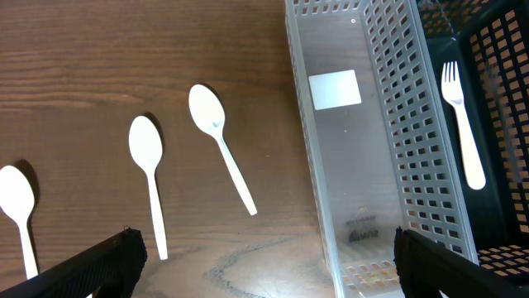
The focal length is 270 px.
<question>Estimate the distance between the fingertips and the white fork at [450, 84]. (in millimeters)</question>
<answer>The separation between the fingertips and the white fork at [450, 84] measures 355 mm.</answer>
<question>Estimate the distance between the fingertips and the white plastic spoon at [17, 199]. (in millimeters)</question>
<answer>The separation between the fingertips and the white plastic spoon at [17, 199] measures 358 mm.</answer>
